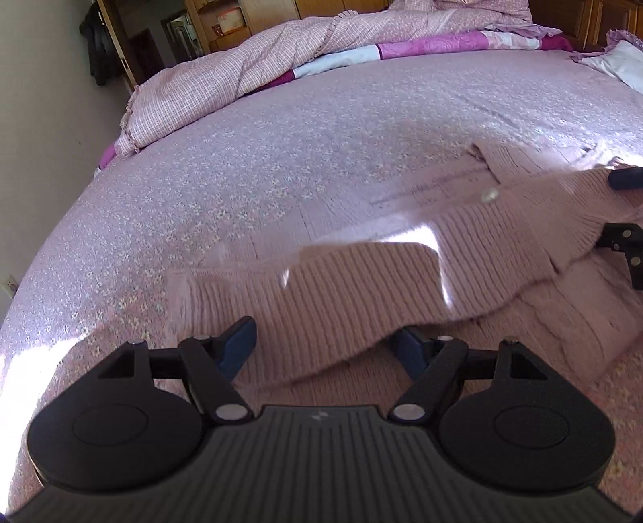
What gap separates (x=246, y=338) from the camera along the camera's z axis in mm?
130

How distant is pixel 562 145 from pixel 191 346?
17.60 inches

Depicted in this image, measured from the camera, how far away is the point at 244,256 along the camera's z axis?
10.14 inches

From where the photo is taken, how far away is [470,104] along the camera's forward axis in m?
0.41

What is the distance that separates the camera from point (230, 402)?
63 millimetres

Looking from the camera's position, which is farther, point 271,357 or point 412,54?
point 412,54

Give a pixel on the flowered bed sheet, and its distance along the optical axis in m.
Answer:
(281, 141), 0.443 m

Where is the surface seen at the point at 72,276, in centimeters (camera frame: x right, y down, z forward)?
(-38.6, 3.7, 34.2)

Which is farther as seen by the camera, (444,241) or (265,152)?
(265,152)

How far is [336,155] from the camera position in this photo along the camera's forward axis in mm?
369

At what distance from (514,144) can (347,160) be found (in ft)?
0.71

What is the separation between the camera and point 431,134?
0.36 meters

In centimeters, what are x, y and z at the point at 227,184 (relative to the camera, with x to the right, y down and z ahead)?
(-12.7, -9.0, 38.3)

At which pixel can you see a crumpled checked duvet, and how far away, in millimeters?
[249, 68], 757 millimeters

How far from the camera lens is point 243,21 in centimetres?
193.4

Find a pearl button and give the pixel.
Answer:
(490,196)

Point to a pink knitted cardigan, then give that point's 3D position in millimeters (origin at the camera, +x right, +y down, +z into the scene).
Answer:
(361, 290), at (20, 19, 151)

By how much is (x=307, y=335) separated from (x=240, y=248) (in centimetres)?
14.4

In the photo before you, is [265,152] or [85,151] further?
[85,151]

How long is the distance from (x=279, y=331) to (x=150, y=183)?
481mm

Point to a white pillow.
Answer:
(619, 64)

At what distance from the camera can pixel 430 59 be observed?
70.1 centimetres
